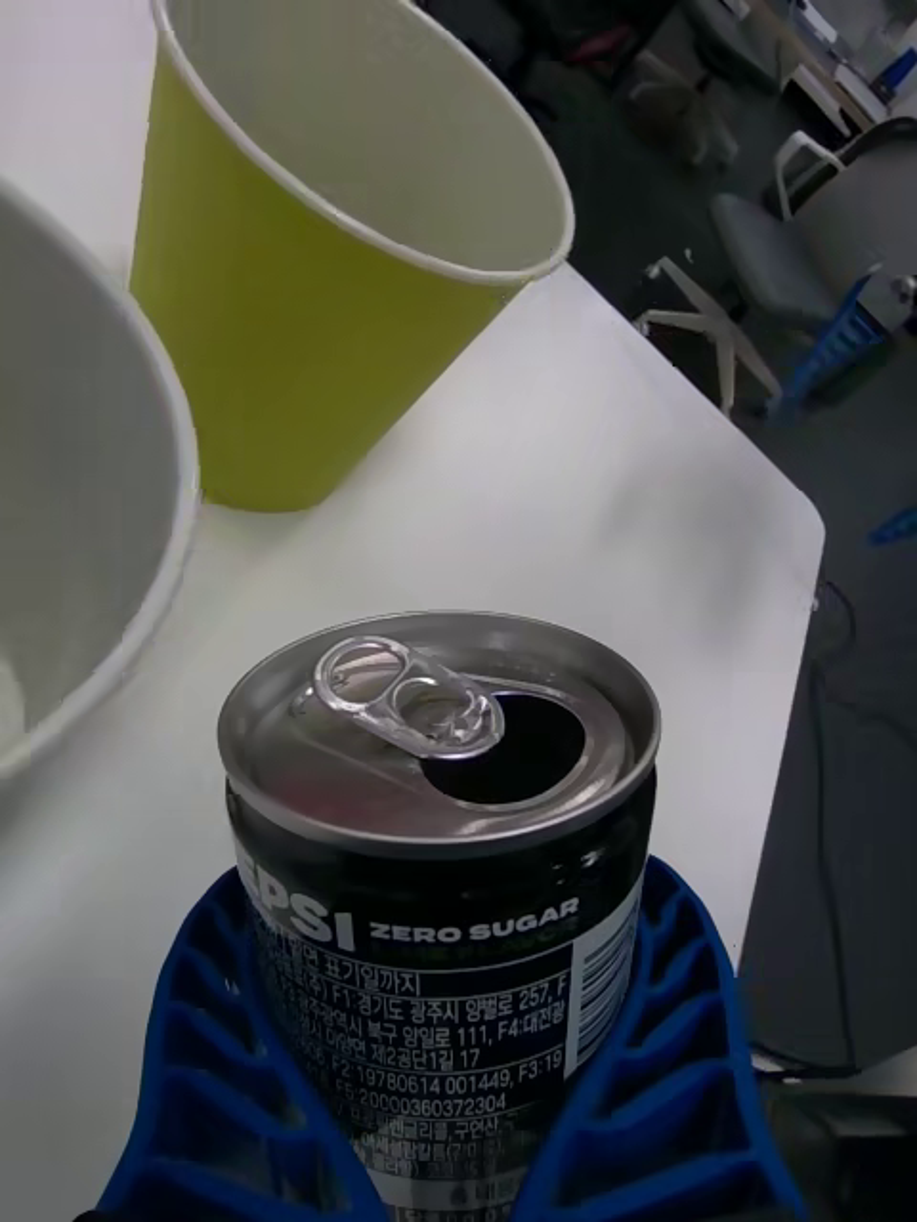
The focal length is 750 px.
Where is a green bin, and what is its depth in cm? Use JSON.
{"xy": [308, 308], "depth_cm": 31.8}
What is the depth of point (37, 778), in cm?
35.1
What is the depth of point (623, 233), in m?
2.843
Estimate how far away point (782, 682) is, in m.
0.690
